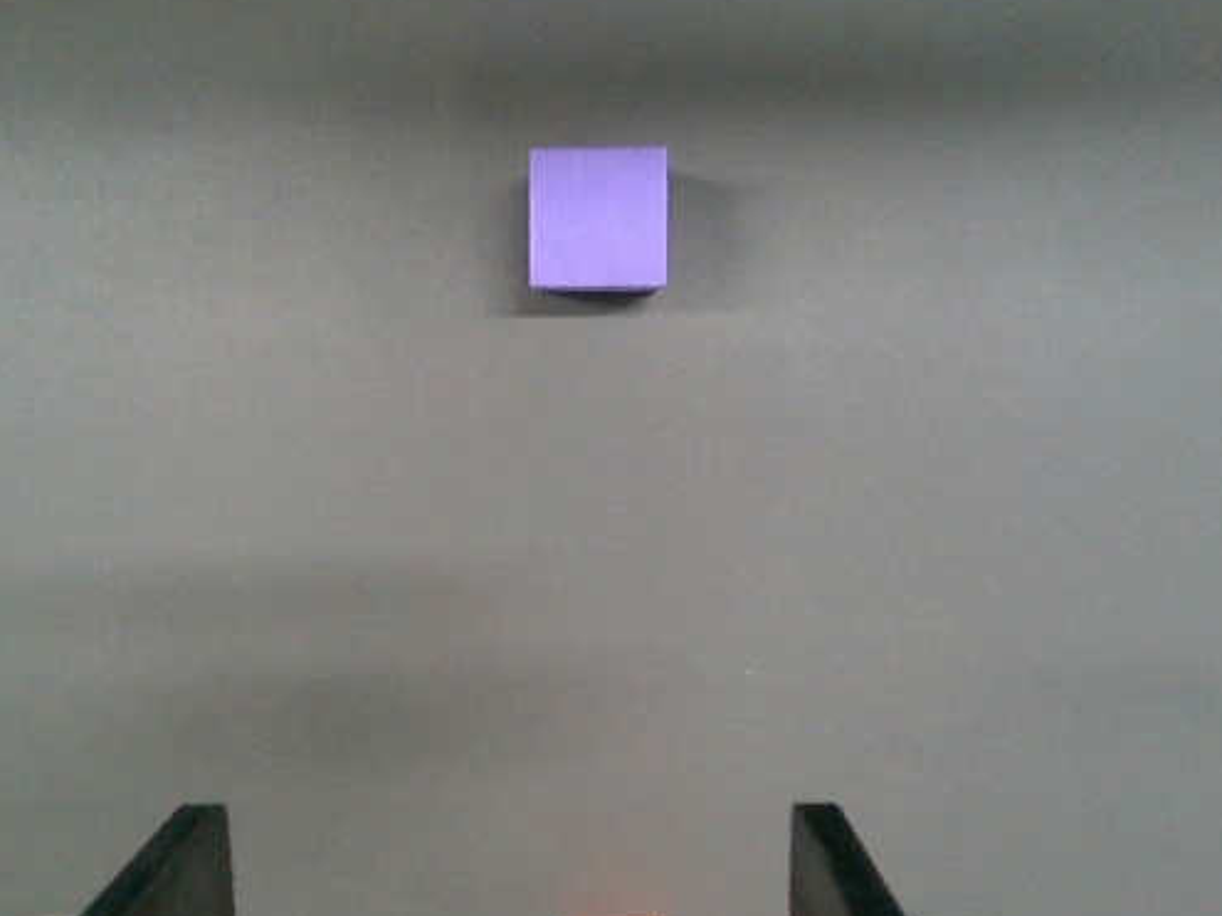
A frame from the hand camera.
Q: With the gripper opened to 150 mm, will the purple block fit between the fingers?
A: Yes.
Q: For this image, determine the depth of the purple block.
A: Roughly 427 mm.
